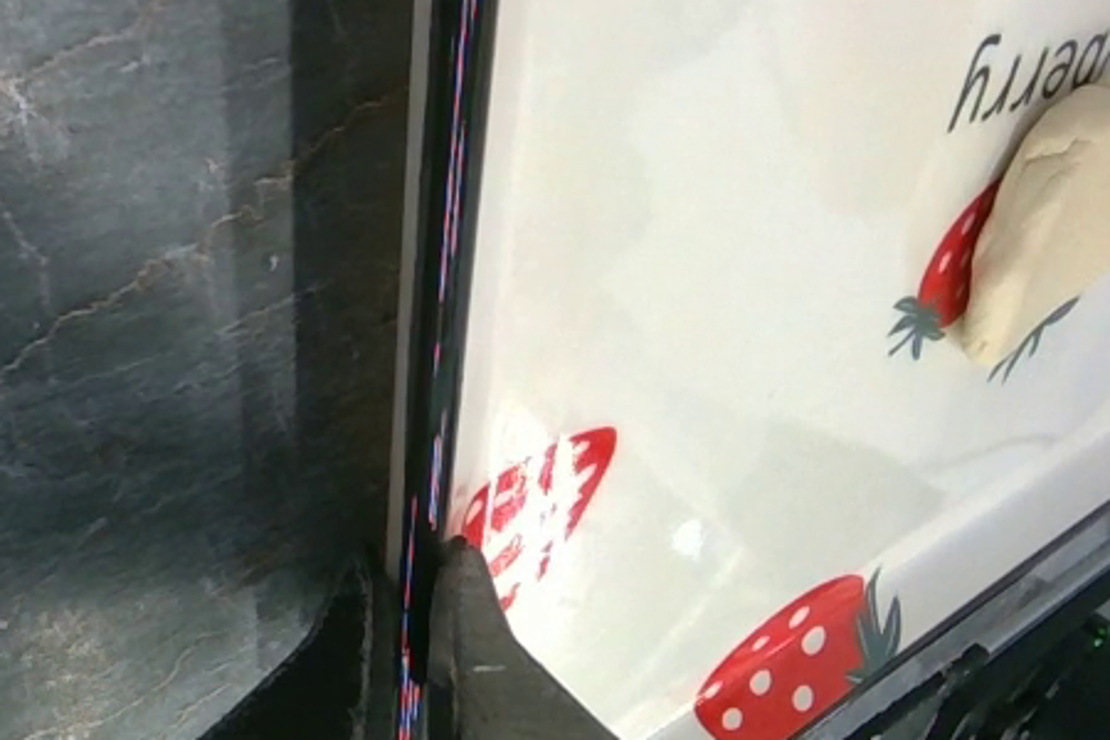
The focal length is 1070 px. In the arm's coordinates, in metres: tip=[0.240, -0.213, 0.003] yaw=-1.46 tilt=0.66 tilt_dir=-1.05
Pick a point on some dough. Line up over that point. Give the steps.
Dough: pixel (1081, 186)
Where the gripper would land: (393, 550)
Error right in the image ≈ 0.155 m
Error up in the image ≈ 0.021 m
Image right, in the arm's axes = (cos(yaw), sin(yaw)) = (cos(-1.46), sin(-1.46)) = (0.111, -0.994)
Image up, in the arm's axes = (-sin(yaw), cos(yaw)) = (0.994, 0.111)
Move = error right · image right + error up · image up = 0.155 · (0.111, -0.994) + 0.021 · (0.994, 0.111) = (0.038, -0.152) m
Target = tip + move = (0.240, -0.213) + (0.038, -0.152) = (0.278, -0.365) m
Length of the move = √(0.038² + (-0.152)²) = 0.157 m
Lined up already (within 0.02 m)? 0.157 ≥ 0.02, so no
